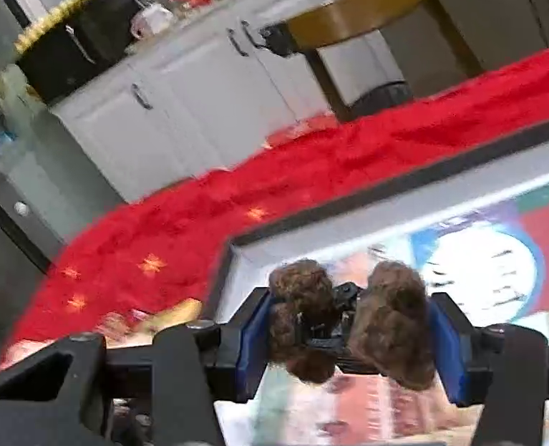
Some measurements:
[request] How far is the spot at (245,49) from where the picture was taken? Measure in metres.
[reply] 1.770 metres
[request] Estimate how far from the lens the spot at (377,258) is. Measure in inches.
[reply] 13.9 inches
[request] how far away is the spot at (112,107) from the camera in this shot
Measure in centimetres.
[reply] 201.8 centimetres
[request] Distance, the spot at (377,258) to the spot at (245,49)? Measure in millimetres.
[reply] 1555 millimetres
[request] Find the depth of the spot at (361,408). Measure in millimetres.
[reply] 277 millimetres
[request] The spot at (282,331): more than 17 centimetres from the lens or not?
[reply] no
